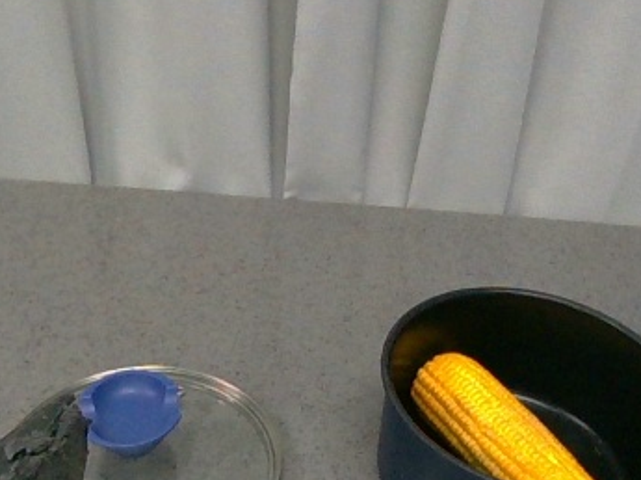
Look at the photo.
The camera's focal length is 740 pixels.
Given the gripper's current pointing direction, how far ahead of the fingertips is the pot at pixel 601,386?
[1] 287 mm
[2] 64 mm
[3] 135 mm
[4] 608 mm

1

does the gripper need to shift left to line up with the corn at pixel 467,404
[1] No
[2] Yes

1

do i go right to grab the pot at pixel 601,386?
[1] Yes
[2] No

1

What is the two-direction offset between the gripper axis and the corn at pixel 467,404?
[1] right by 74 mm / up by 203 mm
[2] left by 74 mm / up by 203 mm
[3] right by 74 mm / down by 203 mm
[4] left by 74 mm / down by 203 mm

3

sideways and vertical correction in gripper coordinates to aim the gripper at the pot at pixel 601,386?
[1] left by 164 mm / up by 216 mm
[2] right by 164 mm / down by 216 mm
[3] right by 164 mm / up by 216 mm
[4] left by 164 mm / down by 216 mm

2

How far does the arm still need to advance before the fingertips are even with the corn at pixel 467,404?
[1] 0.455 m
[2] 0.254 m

2

